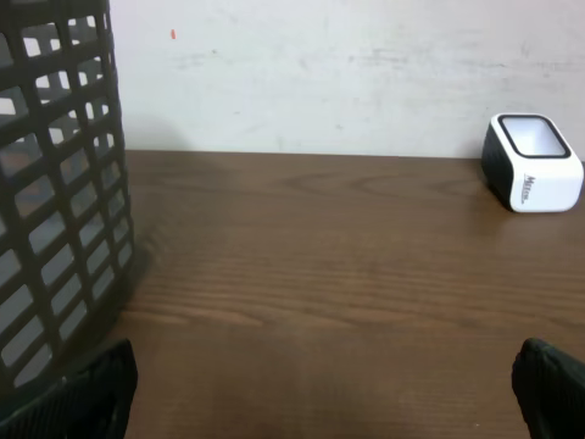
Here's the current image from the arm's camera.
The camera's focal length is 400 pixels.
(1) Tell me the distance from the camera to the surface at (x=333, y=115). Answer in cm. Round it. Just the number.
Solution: 57
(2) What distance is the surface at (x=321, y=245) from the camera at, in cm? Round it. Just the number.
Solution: 42
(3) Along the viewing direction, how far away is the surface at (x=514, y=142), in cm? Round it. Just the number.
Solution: 46
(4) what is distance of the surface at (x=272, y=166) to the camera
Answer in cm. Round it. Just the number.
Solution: 59
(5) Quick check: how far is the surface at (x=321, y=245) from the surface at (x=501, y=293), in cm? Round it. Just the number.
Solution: 18
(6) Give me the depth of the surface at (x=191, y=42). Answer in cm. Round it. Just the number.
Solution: 53
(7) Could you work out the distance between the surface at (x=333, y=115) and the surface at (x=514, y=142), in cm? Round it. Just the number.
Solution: 24
